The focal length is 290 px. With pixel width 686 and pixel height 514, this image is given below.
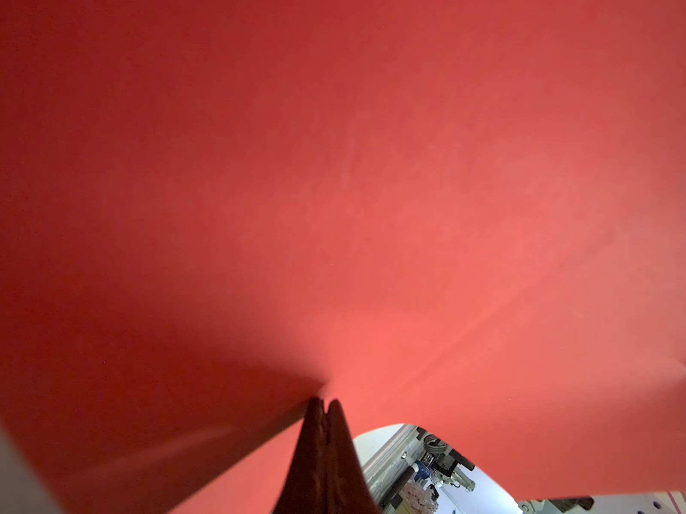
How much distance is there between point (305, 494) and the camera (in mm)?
60

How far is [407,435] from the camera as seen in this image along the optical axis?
31.0 centimetres

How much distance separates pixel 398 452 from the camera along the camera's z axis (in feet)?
1.082

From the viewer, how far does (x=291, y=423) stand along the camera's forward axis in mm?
102

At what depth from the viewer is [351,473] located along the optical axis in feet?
0.215

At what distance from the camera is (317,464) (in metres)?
0.067

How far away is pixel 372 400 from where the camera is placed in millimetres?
120

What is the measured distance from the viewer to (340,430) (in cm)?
7.8

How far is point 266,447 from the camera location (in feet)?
0.326
